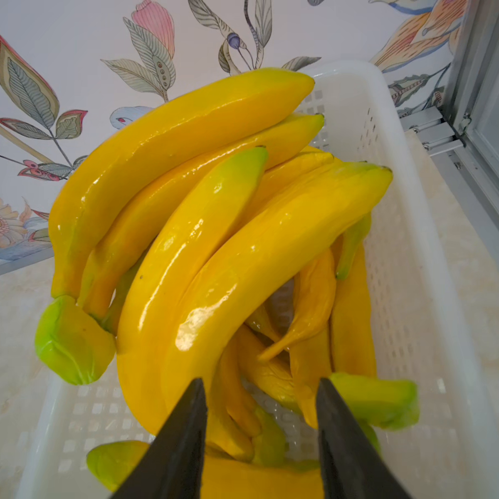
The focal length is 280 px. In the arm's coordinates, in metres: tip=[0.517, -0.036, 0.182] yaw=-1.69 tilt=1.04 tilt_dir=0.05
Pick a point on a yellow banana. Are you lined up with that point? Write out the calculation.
Yellow banana: at (139, 222)
Going straight down, the gripper lands at: (323, 414)
Error right in the picture ~ -0.093 m
Error up in the picture ~ 0.098 m
Picture right, in the arm's axes = (cos(yaw), sin(yaw)) = (cos(-1.69), sin(-1.69)) = (-0.119, -0.993)
Picture up, in the arm's axes = (-sin(yaw), cos(yaw)) = (0.993, -0.119)
Move = error right * picture right + error up * picture up = -0.093 * (-0.119, -0.993) + 0.098 * (0.993, -0.119) = (0.108, 0.081) m
New position = tip + move = (0.517, -0.036) + (0.108, 0.081) = (0.625, 0.045) m
Length of the move = sqrt(0.108**2 + 0.081**2) = 0.135 m
Lined up (within 0.02 m)? 0.135 >= 0.02, so no
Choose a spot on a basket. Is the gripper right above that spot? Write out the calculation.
Basket: at (87, 416)
Going straight down, the gripper lands at: (323, 414)
Error right in the picture ~ -0.161 m
Error up in the picture ~ -0.004 m
Picture right, in the arm's axes = (cos(yaw), sin(yaw)) = (cos(-1.69), sin(-1.69)) = (-0.119, -0.993)
Picture up, in the arm's axes = (-sin(yaw), cos(yaw)) = (0.993, -0.119)
Move = error right * picture right + error up * picture up = -0.161 * (-0.119, -0.993) + (-0.004) * (0.993, -0.119) = (0.015, 0.160) m
New position = tip + move = (0.517, -0.036) + (0.015, 0.160) = (0.532, 0.124) m
Length of the move = sqrt(0.015**2 + 0.160**2) = 0.161 m
Lined up (within 0.02 m)? 0.161 >= 0.02, so no
